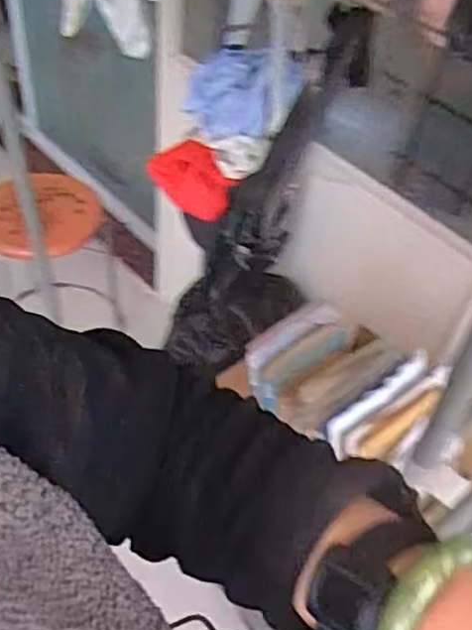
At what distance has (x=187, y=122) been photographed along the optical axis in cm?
109.5

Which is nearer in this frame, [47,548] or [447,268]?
[47,548]

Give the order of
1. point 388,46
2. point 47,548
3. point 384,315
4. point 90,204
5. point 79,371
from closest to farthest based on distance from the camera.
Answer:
1. point 47,548
2. point 79,371
3. point 388,46
4. point 384,315
5. point 90,204

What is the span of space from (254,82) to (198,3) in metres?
0.153

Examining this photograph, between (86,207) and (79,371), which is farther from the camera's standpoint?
(86,207)

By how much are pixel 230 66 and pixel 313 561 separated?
0.902m

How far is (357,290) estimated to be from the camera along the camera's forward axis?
4.139ft

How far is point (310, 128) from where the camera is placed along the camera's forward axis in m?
1.137

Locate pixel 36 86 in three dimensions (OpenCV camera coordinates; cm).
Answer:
(-59.9, -68.0, 203.0)

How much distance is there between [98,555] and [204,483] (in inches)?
2.71

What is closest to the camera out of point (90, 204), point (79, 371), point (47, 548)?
point (47, 548)

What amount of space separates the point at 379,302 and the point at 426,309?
93 mm

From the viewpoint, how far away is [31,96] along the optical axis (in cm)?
207.2

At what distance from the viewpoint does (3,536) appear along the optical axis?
222mm

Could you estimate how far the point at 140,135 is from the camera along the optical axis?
1821mm

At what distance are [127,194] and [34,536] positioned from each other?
183.6cm

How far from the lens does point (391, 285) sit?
3.955 feet

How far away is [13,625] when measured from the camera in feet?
0.648

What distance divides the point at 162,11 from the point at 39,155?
4.308 feet

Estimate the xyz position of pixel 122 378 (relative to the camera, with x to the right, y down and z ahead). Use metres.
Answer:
(-0.056, 0.032, 0.329)

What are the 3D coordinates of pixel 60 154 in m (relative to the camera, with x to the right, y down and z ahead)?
(-0.545, -0.497, 2.099)

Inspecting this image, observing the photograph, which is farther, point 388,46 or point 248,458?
point 388,46

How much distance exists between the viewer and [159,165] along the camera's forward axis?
108.3 centimetres
